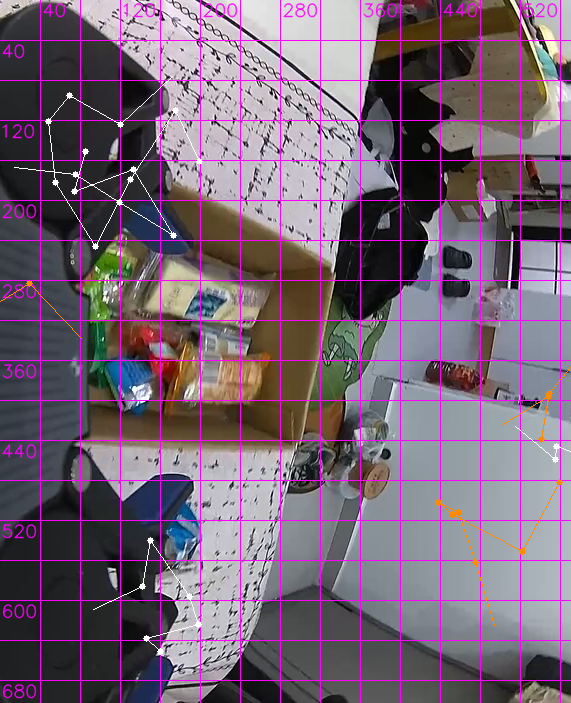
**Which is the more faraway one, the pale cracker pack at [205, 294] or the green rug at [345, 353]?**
The green rug lies farther out.

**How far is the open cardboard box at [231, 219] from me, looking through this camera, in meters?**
Approximately 0.233m.

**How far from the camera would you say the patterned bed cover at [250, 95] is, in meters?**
0.323m from the camera.

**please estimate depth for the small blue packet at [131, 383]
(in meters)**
Somewhere near 0.251m.

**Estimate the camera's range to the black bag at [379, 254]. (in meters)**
About 0.984m.

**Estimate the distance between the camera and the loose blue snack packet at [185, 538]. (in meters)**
I'd say 0.298m.

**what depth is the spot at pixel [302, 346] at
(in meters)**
Its depth is about 0.304m.

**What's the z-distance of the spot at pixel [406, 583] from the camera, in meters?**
1.112m from the camera.

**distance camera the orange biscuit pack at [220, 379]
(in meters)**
Looks like 0.268m.

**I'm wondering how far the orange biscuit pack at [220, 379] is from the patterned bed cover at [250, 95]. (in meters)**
Roughly 0.297m in a straight line.

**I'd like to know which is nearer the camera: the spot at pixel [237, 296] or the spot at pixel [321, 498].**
The closer one is the spot at pixel [237, 296].

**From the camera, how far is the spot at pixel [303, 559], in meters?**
The depth is 1.267m.

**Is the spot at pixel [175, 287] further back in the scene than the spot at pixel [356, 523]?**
No

